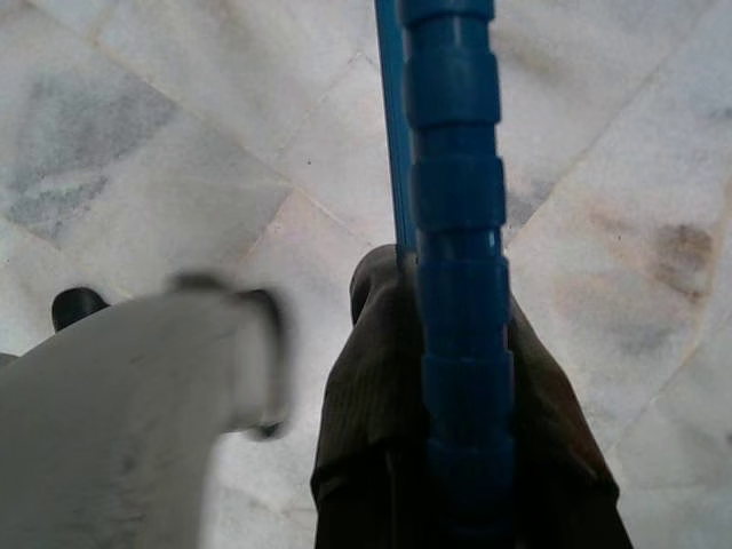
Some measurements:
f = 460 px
Given 0.3 meters, is the spot at pixel [216, 235] nearer the camera than that? True or false? False.
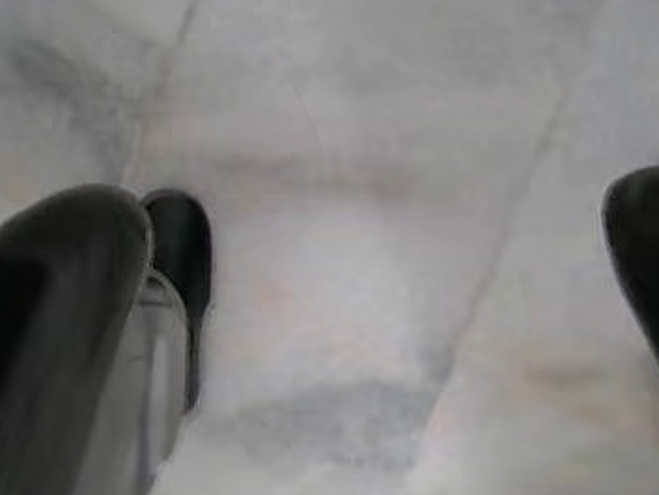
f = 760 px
Given 0.31 meters, is the spot at pixel [495, 226] nearer the camera than that? True or false? False.
